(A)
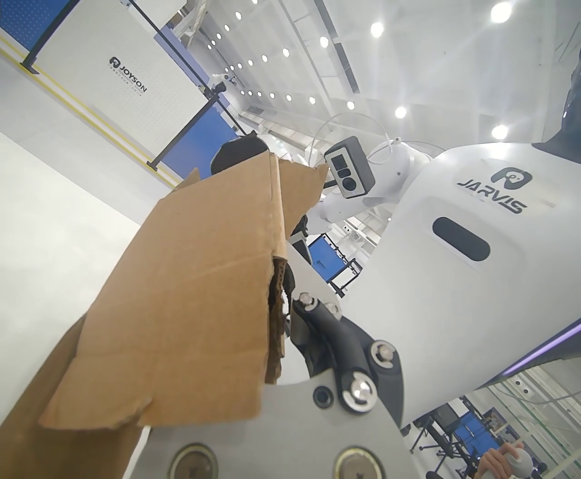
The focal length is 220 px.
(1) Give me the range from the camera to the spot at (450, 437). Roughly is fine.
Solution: 2855 mm.
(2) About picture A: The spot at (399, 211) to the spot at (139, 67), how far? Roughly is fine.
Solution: 2908 mm.
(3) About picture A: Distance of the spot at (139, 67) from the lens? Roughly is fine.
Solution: 2055 mm.
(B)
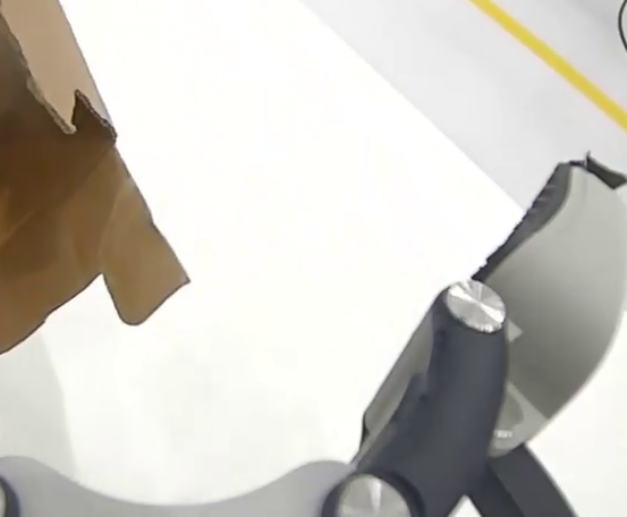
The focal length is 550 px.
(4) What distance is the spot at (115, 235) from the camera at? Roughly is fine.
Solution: 140 mm.
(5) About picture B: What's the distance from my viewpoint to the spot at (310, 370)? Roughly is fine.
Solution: 430 mm.
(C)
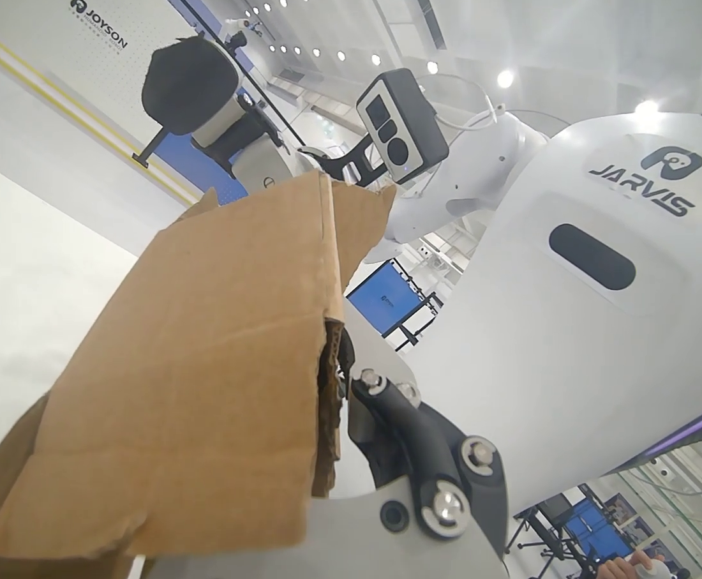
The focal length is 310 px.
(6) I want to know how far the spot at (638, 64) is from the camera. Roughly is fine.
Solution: 3474 mm.
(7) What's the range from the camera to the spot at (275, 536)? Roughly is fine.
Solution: 50 mm.
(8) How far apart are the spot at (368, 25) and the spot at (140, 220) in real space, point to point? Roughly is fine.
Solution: 5467 mm.
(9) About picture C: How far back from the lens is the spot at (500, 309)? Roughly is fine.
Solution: 295 mm.
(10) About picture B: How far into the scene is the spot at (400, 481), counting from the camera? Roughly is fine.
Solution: 72 mm.
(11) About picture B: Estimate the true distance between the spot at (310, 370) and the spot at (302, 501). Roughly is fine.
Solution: 366 mm.
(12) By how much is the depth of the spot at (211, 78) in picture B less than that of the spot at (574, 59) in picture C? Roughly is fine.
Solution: 3424 mm.
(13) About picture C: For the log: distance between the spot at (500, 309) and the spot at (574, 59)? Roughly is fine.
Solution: 5433 mm.
